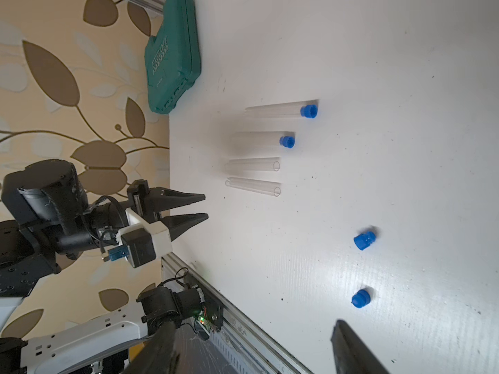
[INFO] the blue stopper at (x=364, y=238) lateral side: right
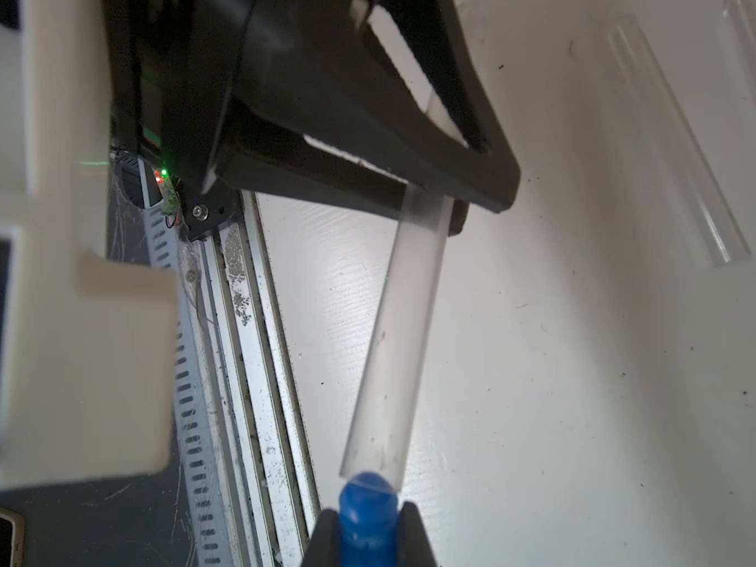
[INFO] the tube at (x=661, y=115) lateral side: right
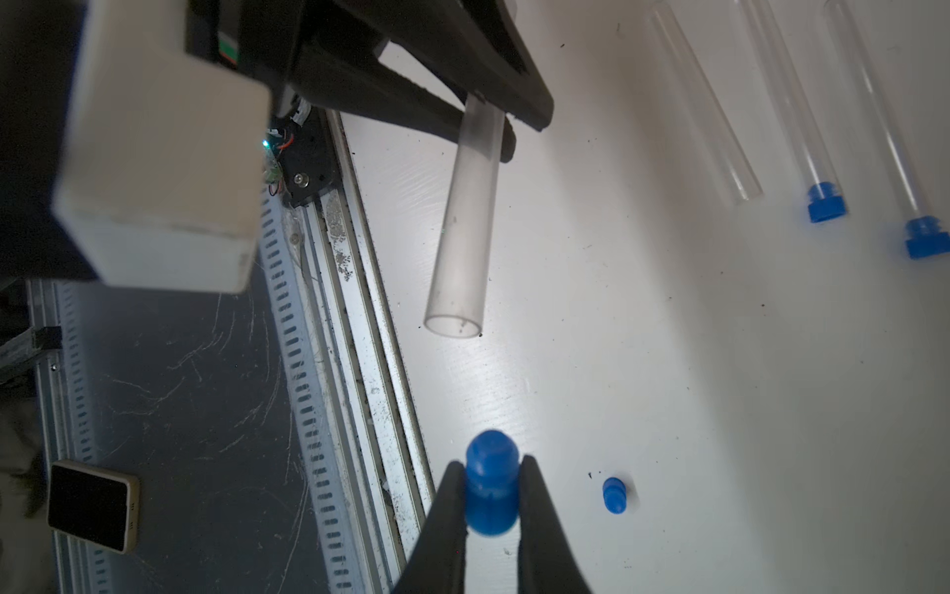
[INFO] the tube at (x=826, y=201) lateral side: right
